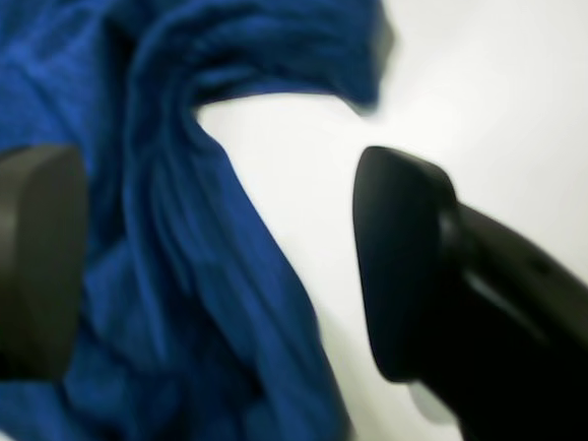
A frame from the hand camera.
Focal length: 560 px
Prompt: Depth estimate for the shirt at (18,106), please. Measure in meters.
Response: Roughly 0.196 meters from the viewpoint.

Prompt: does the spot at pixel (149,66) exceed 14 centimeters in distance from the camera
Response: yes

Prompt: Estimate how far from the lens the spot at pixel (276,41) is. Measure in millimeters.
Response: Around 173 millimeters.

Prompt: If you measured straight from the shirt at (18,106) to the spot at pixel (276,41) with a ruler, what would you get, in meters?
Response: Approximately 0.099 meters.

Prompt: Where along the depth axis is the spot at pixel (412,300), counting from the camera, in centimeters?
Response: It's about 8.2 centimeters away.

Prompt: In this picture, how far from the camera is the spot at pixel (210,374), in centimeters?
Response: Looks like 16.8 centimeters.

